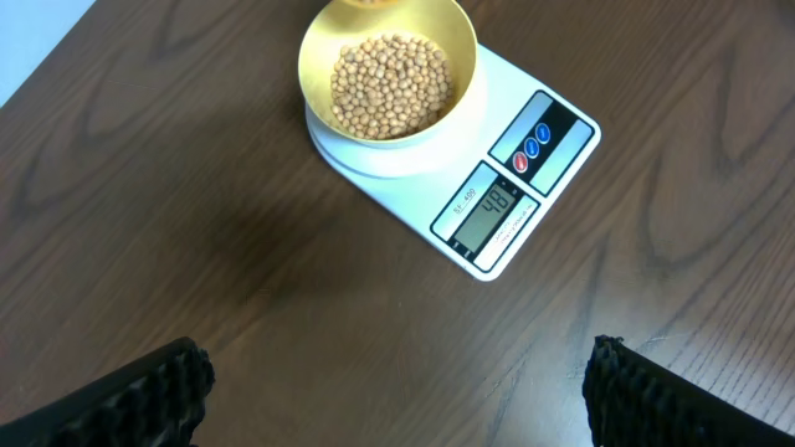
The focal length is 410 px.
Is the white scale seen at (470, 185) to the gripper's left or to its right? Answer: right
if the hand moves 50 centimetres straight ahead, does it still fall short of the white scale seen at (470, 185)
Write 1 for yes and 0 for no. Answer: 0
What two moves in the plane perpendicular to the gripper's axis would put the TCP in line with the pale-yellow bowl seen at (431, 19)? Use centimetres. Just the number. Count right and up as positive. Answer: (2.3, 7.7)
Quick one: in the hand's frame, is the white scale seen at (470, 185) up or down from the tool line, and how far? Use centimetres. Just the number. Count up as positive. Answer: -3.6
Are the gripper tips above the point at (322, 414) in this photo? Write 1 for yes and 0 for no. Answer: 1
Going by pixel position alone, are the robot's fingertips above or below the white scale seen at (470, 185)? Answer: below
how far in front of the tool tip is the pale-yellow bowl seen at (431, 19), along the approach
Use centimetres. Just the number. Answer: 25.2
